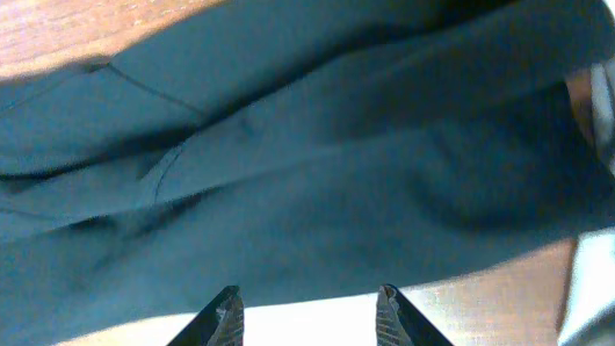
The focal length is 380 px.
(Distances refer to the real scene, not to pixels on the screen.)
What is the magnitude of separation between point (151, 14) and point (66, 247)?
0.15m

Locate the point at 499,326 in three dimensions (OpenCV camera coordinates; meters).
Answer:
(0.089, 0.071, 0.172)

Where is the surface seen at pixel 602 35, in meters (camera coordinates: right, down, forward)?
(0.096, -0.045, 0.122)

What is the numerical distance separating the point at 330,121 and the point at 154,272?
0.13 metres

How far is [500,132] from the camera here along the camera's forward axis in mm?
152

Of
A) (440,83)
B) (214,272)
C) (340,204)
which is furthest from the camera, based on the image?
(214,272)

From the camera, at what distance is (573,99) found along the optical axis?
0.15 metres

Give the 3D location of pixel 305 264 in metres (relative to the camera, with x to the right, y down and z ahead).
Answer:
(-0.001, 0.045, 0.184)

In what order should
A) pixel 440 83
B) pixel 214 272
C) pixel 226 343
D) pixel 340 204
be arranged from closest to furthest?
pixel 226 343 → pixel 440 83 → pixel 340 204 → pixel 214 272

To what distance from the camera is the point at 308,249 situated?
0.601ft

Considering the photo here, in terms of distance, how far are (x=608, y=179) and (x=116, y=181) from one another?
22.2 cm

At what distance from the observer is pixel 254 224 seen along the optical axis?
189 mm

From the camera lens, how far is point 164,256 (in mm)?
203

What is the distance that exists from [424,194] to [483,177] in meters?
0.03

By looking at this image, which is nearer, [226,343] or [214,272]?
[226,343]

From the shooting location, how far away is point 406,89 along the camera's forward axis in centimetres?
15.2

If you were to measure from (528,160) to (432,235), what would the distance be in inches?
1.92

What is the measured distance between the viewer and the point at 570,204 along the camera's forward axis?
13.9 centimetres

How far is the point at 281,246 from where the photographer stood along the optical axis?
7.34 inches

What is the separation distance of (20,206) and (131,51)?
0.387 ft

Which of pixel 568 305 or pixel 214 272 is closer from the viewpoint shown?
pixel 568 305

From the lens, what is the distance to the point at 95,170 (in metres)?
0.21

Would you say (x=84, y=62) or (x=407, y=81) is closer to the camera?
(x=407, y=81)
